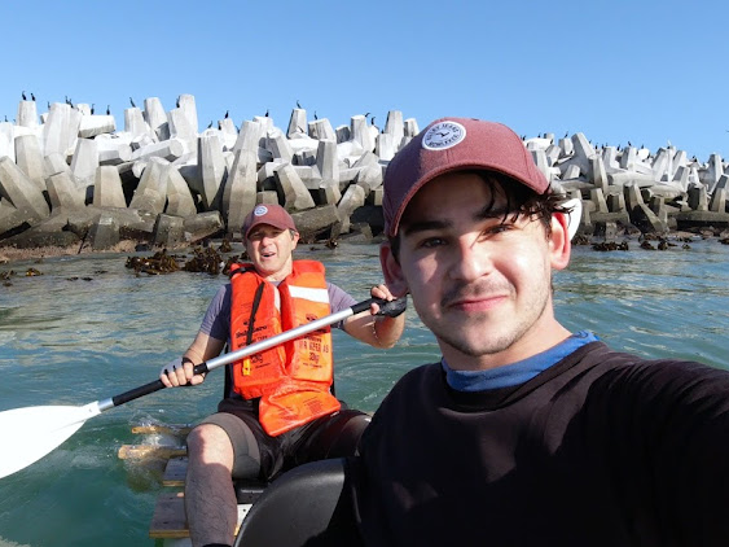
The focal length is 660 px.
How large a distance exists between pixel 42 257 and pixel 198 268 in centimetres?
411

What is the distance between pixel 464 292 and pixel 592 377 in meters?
0.30

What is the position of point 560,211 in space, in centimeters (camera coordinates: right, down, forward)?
(43, -14, 146)

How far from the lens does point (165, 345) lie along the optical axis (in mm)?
7101

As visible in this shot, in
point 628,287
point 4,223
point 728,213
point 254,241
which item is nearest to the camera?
point 254,241

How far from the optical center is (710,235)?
2458 centimetres

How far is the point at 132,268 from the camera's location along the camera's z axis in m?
12.6

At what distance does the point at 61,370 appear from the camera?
616 centimetres

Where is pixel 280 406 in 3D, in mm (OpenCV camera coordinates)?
(-442, 695, 3440)

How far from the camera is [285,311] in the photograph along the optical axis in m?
3.86

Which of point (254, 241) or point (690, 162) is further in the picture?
point (690, 162)

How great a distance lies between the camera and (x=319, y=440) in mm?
3293

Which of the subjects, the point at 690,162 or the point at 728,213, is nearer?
the point at 728,213

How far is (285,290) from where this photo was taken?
391 centimetres

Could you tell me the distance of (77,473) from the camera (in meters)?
4.03

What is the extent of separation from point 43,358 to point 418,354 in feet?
12.4

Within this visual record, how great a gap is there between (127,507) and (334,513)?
2.23 metres

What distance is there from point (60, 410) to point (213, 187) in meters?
14.4

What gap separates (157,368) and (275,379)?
319 cm

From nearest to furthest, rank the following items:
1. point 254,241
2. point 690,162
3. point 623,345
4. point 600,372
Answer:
point 600,372 → point 254,241 → point 623,345 → point 690,162

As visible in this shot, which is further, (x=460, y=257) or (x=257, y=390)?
(x=257, y=390)

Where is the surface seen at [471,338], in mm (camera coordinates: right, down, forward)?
(226, 138, 1390)

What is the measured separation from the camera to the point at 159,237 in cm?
1551
